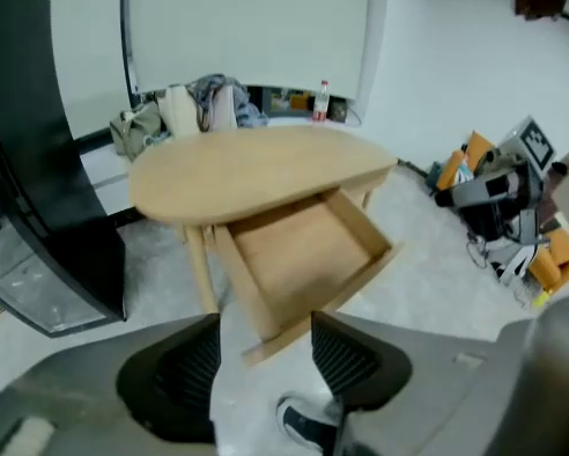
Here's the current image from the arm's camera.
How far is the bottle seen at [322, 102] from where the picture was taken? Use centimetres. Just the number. 70.6
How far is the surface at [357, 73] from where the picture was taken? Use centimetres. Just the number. 119.0
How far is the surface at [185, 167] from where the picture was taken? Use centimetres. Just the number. 35.2
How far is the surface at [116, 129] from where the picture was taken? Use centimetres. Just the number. 49.4
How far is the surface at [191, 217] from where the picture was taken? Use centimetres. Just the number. 24.3
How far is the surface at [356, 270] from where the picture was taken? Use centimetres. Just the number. 39.0
